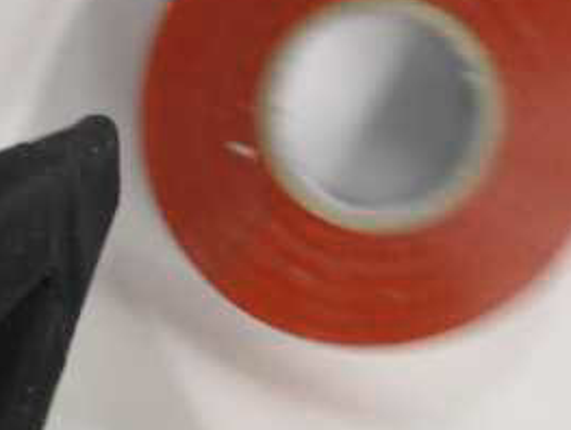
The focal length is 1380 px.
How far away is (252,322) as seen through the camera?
0.230 meters

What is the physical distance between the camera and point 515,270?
8.33 inches

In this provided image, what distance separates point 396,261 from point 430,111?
0.092ft

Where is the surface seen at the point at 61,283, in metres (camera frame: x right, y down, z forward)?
(-0.024, 0.007, 0.147)

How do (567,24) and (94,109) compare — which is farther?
(94,109)

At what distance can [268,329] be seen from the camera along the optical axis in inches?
9.08

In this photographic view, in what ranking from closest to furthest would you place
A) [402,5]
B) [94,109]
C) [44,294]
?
[44,294], [402,5], [94,109]

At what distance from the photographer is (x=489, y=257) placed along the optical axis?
21.1 cm

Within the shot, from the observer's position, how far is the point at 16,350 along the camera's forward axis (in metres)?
0.141

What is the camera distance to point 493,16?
206 mm

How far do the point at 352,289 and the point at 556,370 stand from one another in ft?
0.137

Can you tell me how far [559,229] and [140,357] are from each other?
0.072m

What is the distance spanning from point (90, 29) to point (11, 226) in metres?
0.105

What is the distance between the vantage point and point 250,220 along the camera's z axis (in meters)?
0.211

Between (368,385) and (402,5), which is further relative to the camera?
(368,385)

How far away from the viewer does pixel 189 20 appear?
0.207m

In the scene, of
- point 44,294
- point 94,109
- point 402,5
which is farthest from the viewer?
point 94,109

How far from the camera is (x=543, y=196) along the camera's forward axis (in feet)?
0.688

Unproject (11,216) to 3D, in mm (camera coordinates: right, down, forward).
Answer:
(-25, 0, 127)

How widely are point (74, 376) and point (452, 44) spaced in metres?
0.084

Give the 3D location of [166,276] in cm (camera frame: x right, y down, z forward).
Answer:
(-2.0, 1.0, 23.0)

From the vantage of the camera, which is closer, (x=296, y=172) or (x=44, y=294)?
(x=44, y=294)

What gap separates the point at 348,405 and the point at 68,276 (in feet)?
0.303
